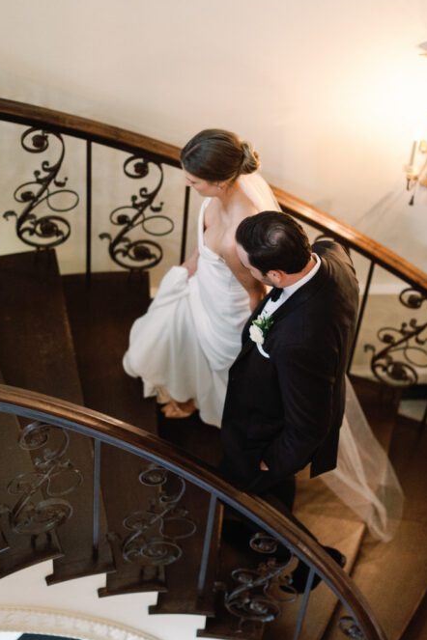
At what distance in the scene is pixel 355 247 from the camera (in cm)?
393

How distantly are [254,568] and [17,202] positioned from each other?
2.01 meters

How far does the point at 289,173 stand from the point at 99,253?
104cm

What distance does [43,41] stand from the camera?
3.77 metres

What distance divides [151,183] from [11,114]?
912 millimetres

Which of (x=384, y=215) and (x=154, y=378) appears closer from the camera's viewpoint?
(x=154, y=378)

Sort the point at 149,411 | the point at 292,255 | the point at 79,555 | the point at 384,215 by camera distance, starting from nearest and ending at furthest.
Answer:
the point at 292,255 → the point at 79,555 → the point at 149,411 → the point at 384,215

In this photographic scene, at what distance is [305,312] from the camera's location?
9.05 feet

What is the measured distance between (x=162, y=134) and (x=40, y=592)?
2074mm

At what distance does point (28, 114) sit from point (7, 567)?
178cm

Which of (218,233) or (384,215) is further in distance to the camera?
(384,215)

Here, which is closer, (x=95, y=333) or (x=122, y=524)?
(x=122, y=524)

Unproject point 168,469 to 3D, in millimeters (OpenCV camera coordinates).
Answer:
(-141, 470, 2780)

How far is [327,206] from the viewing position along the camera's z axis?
14.7 ft

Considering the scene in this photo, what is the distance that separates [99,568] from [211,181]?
1407 millimetres

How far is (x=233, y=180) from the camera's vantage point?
3.13 metres

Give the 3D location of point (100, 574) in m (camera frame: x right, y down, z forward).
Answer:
(-0.40, 0.92, 3.19)

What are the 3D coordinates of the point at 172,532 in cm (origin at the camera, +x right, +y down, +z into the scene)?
(-16, 83, 347)

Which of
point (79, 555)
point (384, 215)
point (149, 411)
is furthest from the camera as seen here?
point (384, 215)

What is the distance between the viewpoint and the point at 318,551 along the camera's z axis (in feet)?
9.45

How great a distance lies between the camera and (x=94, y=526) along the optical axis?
3026mm

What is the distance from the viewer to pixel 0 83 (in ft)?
12.6

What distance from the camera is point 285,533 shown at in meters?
2.87
